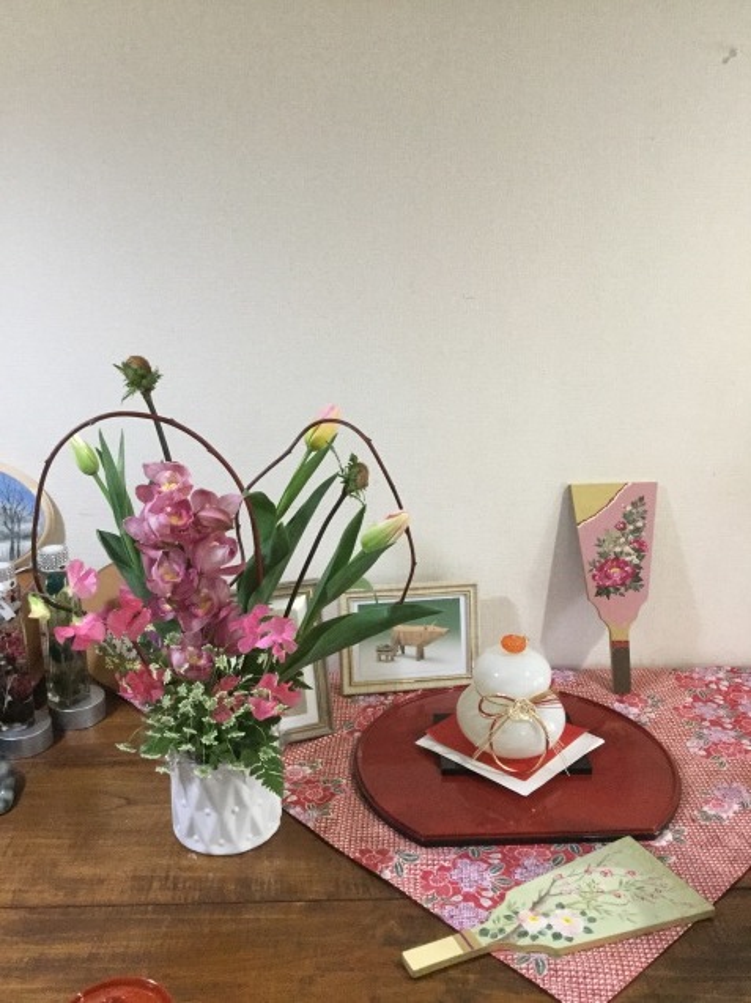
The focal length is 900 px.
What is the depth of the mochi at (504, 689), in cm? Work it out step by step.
Opposite edges: (510, 634), (510, 760)
True span ≈ 13.8 cm
Apparent span = 760 − 634 = 126 px
Distance from the camera = focal length × true span ÷ apparent span = 900 × 13.8 ÷ 126 = 98.6 cm
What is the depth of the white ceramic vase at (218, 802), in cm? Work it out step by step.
Opposite edges: (170, 807), (282, 807)
True span ≈ 11.3 cm
Apparent span = 282 − 170 = 112 px
Distance from the camera = focal length × true span ÷ apparent span = 900 × 11.3 ÷ 112 = 90.8 cm
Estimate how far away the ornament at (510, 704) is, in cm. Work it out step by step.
Opposite edges: (510, 634), (510, 760)
True span ≈ 13.8 cm
Apparent span = 760 − 634 = 126 px
Distance from the camera = focal length × true span ÷ apparent span = 900 × 13.8 ÷ 126 = 98.6 cm
